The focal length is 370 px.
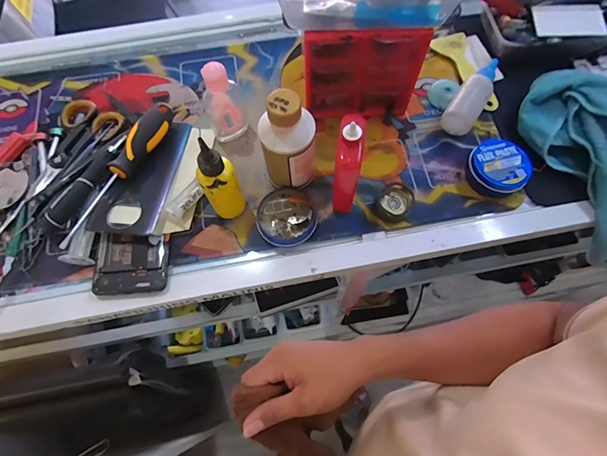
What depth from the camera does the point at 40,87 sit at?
1.557ft

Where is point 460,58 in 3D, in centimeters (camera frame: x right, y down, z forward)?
(20.4, -22.0, 48.1)

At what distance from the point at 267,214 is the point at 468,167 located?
234 mm

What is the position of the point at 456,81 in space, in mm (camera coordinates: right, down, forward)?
(193, -184, 466)

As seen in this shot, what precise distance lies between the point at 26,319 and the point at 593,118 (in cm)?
62.9

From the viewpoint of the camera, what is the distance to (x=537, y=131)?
0.416 m

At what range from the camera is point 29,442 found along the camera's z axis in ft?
3.227

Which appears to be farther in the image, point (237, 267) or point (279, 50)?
point (279, 50)

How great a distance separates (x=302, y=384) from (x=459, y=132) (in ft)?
1.082

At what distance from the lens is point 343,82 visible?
0.412m

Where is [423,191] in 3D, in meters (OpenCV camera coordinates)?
(0.136, -0.041, 0.421)

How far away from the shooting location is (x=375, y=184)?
1.389ft

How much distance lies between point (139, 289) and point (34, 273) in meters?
0.117

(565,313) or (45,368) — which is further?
(45,368)

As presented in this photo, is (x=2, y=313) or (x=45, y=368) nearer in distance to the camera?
(x=2, y=313)

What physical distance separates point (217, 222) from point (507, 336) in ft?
1.080

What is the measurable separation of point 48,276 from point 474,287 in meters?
1.028

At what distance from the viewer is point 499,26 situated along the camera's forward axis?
47.1cm

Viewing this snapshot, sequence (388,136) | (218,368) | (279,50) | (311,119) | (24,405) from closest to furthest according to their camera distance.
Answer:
(311,119) → (388,136) → (279,50) → (24,405) → (218,368)

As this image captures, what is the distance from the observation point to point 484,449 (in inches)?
9.03

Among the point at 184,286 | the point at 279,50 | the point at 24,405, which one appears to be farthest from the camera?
the point at 24,405

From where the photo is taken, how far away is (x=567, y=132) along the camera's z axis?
1.330 ft

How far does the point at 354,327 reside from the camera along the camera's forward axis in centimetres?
109.8
